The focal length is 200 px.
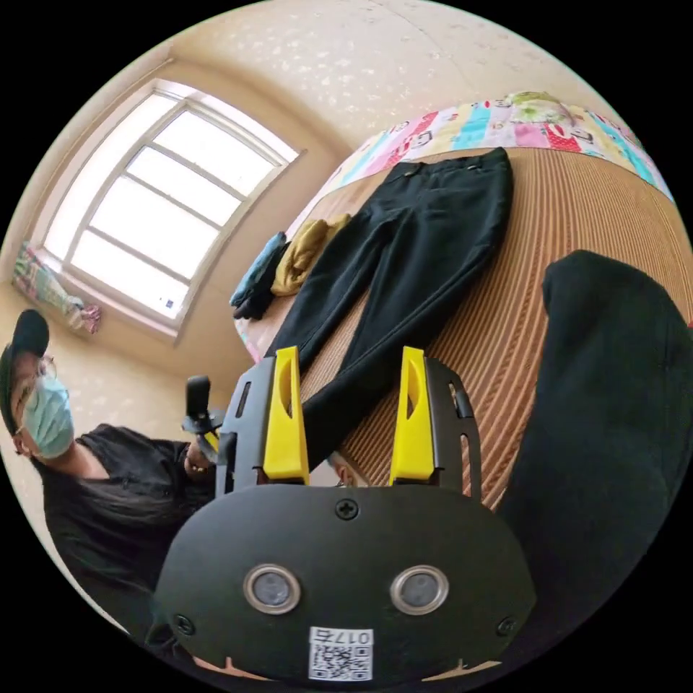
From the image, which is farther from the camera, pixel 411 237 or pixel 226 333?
pixel 226 333

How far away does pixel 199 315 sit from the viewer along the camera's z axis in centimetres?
117.2

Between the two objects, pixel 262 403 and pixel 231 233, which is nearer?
pixel 262 403

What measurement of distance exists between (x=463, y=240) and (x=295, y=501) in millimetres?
317

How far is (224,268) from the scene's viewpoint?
1158mm

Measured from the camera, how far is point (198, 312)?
1.16 metres

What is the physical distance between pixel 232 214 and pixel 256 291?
1.15 m

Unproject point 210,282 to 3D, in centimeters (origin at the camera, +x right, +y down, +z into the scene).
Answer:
(-92.7, -49.4, 113.8)

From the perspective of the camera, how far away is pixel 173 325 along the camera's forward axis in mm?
1137

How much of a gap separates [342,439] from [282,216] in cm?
153.8

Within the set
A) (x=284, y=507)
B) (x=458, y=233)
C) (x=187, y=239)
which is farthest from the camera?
(x=187, y=239)

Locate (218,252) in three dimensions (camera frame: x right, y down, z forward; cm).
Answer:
(-86.1, -69.2, 109.1)

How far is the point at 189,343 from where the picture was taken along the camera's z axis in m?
1.19

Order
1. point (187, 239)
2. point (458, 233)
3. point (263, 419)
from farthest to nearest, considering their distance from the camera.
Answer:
point (187, 239) > point (458, 233) > point (263, 419)

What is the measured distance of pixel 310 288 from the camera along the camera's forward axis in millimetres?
406

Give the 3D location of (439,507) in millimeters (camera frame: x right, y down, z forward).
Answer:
(26, 42, 43)

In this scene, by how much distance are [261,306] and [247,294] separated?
62mm

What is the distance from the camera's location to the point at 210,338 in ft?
4.17

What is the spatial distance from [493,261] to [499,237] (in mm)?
46

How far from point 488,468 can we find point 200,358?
1.66m

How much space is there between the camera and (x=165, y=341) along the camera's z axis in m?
1.07

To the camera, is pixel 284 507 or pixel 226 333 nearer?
pixel 284 507

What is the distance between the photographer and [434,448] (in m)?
0.07
